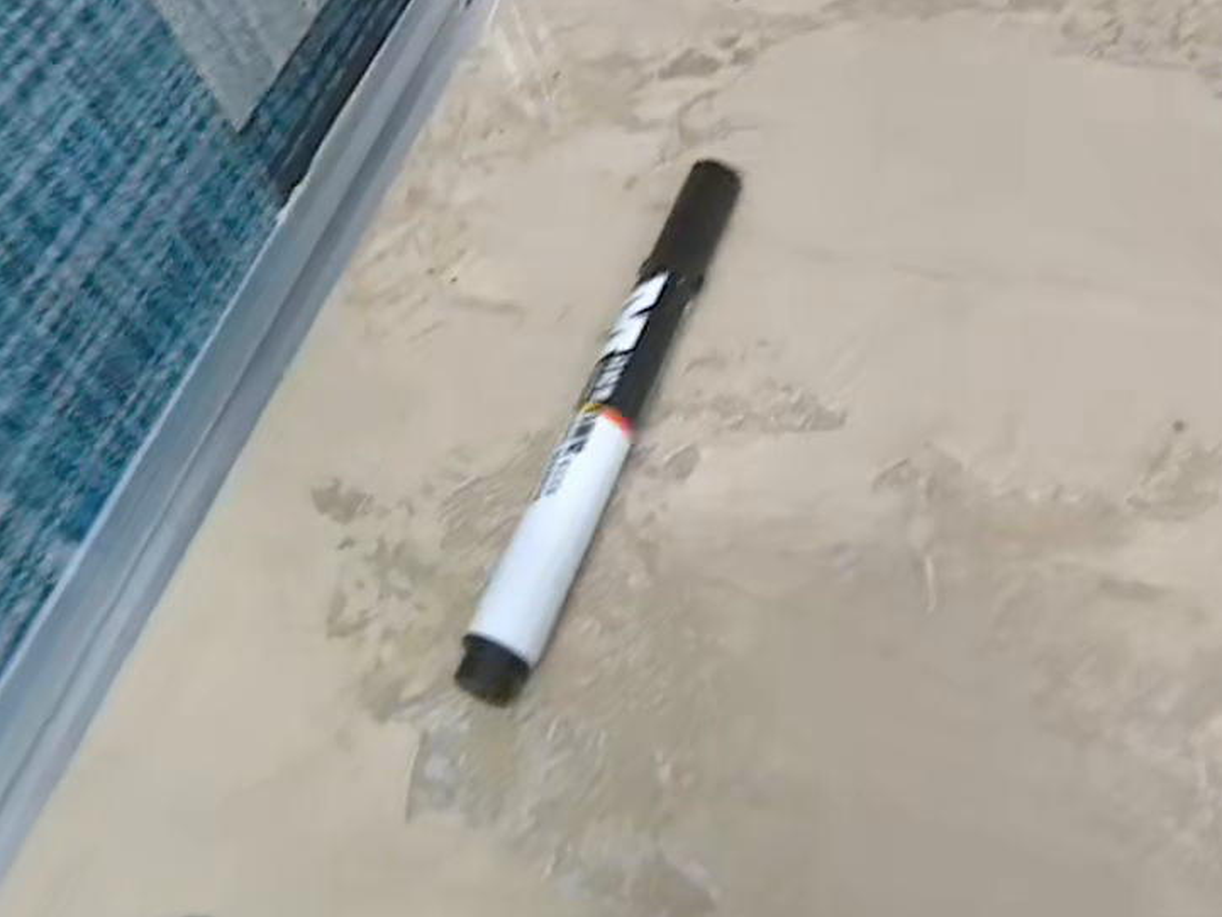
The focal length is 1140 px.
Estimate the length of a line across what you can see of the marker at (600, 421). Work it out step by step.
Real size ~ 14.4 cm
Opposite edges: (481, 696), (714, 162)
Size in pixels = sqrt((714 - 481)**2 + (696 - 162)**2) = 583 px
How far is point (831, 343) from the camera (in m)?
0.284
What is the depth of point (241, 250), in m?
0.425
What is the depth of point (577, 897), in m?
0.220
